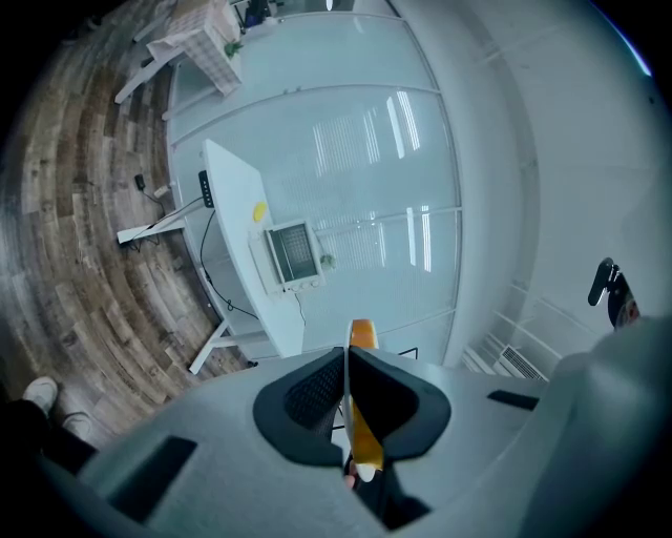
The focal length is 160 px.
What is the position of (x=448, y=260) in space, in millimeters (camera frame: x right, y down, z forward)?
(1067, -91, 1369)

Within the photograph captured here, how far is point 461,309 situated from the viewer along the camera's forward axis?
1601 millimetres

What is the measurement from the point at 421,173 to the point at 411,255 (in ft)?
2.27

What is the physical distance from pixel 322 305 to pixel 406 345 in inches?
44.71

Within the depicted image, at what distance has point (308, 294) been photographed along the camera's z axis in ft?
4.26

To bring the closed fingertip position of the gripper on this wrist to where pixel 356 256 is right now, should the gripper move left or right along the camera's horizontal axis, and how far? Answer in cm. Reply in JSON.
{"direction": "right", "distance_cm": 12.6}

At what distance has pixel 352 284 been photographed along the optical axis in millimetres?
1316

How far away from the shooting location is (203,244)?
1.05m

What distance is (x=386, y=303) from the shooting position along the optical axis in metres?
1.42

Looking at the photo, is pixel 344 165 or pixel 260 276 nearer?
pixel 260 276

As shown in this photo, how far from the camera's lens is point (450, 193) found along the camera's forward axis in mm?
1160

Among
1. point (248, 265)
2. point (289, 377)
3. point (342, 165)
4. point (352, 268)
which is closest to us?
point (289, 377)

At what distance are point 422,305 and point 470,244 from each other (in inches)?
31.65

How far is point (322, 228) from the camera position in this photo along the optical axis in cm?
113.8

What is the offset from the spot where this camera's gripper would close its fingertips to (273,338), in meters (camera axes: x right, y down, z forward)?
(-0.331, 0.288, 0.598)

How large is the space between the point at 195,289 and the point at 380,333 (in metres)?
1.82

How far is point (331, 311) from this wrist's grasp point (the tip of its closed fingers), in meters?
1.31

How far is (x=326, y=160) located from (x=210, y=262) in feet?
3.99

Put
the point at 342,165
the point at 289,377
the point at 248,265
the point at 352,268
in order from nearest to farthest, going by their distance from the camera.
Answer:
the point at 289,377, the point at 248,265, the point at 342,165, the point at 352,268

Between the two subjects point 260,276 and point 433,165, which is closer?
point 260,276

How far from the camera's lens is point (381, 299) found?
1404 mm

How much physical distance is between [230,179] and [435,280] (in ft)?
5.68

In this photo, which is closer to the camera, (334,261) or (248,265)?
(248,265)

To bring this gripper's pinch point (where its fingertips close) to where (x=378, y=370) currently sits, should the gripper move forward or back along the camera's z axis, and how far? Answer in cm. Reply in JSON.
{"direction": "back", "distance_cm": 3.8}

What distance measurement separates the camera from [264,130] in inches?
33.38

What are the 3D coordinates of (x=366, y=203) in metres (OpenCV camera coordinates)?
(0.204, -0.491, 1.117)

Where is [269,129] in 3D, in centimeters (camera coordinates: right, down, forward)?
(-49.6, -99.0, 85.1)
